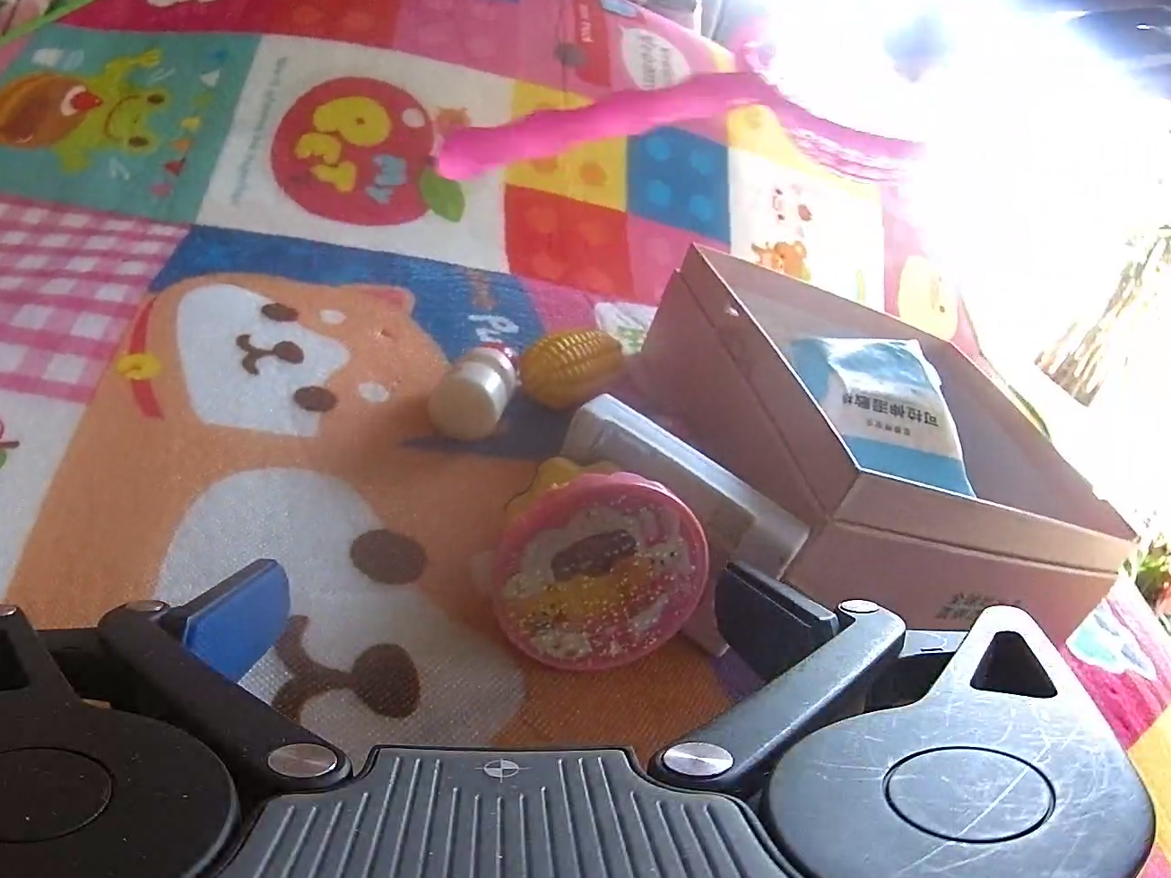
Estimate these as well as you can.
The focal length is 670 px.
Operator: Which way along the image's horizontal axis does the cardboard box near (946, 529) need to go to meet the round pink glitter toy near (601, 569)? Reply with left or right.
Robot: Left.
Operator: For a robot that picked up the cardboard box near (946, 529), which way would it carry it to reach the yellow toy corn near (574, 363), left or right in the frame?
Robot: Left.
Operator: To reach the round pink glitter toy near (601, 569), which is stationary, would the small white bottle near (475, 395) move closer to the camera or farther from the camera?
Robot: Closer.
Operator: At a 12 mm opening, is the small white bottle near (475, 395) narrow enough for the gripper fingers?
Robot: No.
